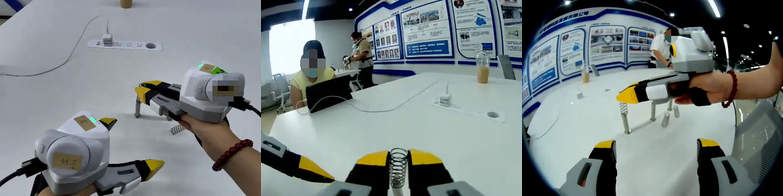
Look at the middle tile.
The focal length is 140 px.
[request] From the camera, how far is the spot at (431,0)? Answer in a sentence.
[reply] The depth of the spot at (431,0) is 191 centimeters.
[request] Compute the depth of the spot at (342,45) in camera coordinates. Answer in a sentence.
[reply] The depth of the spot at (342,45) is 435 centimeters.
[request] i need the depth for the spot at (462,92)
Answer in a sentence.
[reply] In camera coordinates, the spot at (462,92) has a depth of 55 centimeters.
[request] Is the spot at (463,77) in excess of 100 centimeters from the lens? Answer yes or no.
[reply] no
[request] From the camera's point of view, is the spot at (382,153) or the spot at (378,67) farther away? Answer in a sentence.
[reply] Of the spot at (378,67) and the spot at (382,153), the one sitting further away is the spot at (378,67).
